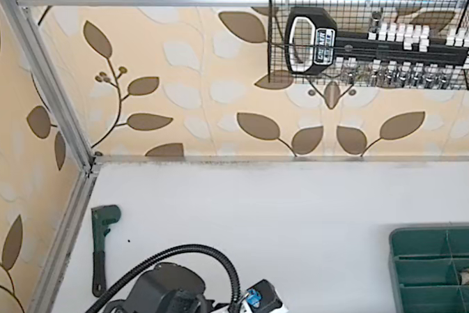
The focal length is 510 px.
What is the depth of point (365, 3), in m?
0.92
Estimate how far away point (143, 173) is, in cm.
122.5
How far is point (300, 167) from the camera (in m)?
1.22
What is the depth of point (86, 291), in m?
1.00
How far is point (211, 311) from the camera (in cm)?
60.4
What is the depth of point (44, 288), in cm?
106.0
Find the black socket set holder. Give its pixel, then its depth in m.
(387, 55), 0.846 m
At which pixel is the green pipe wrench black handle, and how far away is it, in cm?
(102, 215), 110.1 cm
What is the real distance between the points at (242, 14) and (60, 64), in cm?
40.8
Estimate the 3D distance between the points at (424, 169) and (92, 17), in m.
0.78
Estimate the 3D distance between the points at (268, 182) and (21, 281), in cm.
55.1
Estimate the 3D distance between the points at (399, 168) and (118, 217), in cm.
64.8
